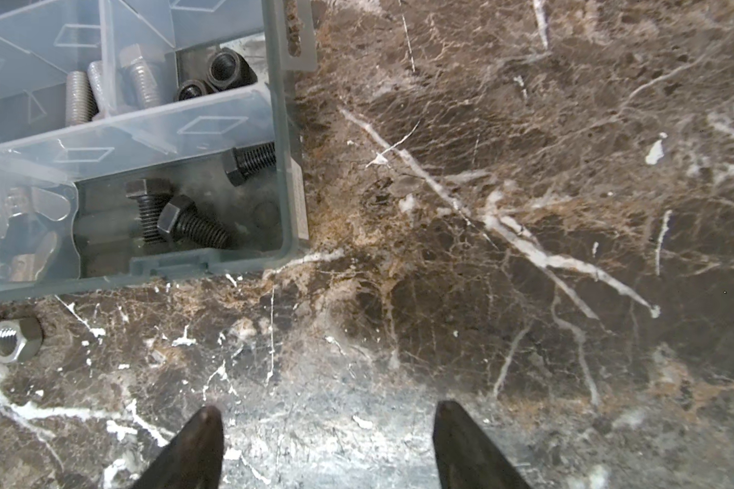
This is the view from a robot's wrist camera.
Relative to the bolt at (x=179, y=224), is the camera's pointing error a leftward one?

no

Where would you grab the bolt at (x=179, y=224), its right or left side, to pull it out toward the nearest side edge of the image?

left

